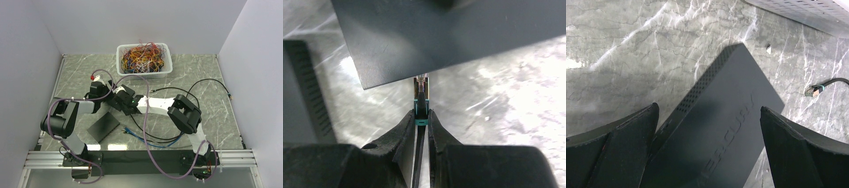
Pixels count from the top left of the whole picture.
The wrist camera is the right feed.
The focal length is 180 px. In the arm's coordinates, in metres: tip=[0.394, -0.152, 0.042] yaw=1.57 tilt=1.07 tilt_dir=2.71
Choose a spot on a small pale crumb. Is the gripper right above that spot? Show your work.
Small pale crumb: at (769, 48)
Where the gripper would land: (704, 108)
Offset right in the picture ~ 0.112 m
Offset up in the picture ~ 0.074 m
Picture right, in the arm's axes = (cos(yaw), sin(yaw)) = (cos(1.57), sin(1.57)) = (0.001, 1.000)
Picture up, in the arm's axes = (-sin(yaw), cos(yaw)) = (-1.000, 0.001)
Move = offset right * picture right + offset up * picture up = 0.112 * (0.001, 1.000) + 0.074 * (-1.000, 0.001) = (-0.074, 0.112) m
Target = tip + move = (0.394, -0.152) + (-0.074, 0.112) = (0.320, -0.040) m
Length of the move = sqrt((-0.074)**2 + 0.112**2) = 0.134 m
Lined up (within 0.02 m)? 0.134 >= 0.02, so no
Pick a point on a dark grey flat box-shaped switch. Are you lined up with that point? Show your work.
Dark grey flat box-shaped switch: at (730, 81)
Where the gripper would land: (704, 108)
Offset right in the picture ~ 0.029 m
Offset up in the picture ~ 0.024 m
Picture right, in the arm's axes = (cos(yaw), sin(yaw)) = (cos(1.57), sin(1.57)) = (0.001, 1.000)
Picture up, in the arm's axes = (-sin(yaw), cos(yaw)) = (-1.000, 0.001)
Move = offset right * picture right + offset up * picture up = 0.029 * (0.001, 1.000) + 0.024 * (-1.000, 0.001) = (-0.024, 0.029) m
Target = tip + move = (0.394, -0.152) + (-0.024, 0.029) = (0.370, -0.123) m
Length of the move = sqrt((-0.024)**2 + 0.029**2) = 0.038 m
Lined up (within 0.02 m)? 0.038 >= 0.02, so no
